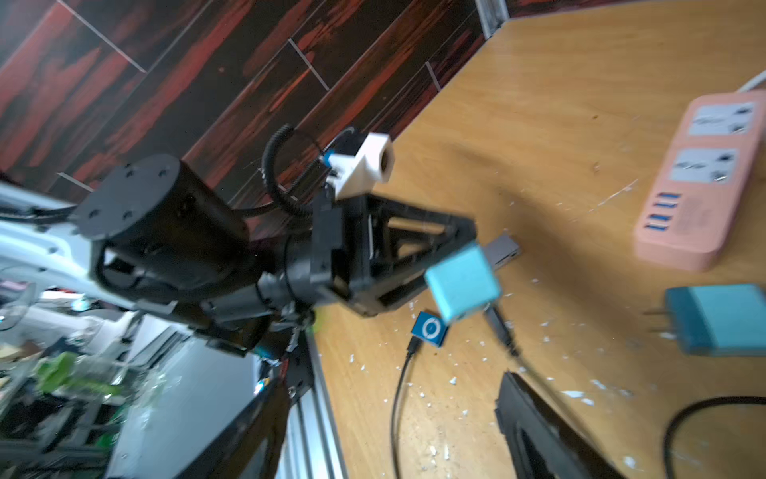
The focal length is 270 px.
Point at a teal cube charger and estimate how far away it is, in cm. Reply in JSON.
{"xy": [462, 282], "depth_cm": 14.6}
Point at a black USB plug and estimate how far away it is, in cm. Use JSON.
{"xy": [497, 327], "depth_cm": 28.2}
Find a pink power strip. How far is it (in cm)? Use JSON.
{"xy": [701, 183], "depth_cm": 21.8}
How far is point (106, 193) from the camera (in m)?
0.13
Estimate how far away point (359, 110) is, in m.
0.65
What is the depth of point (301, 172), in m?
0.66
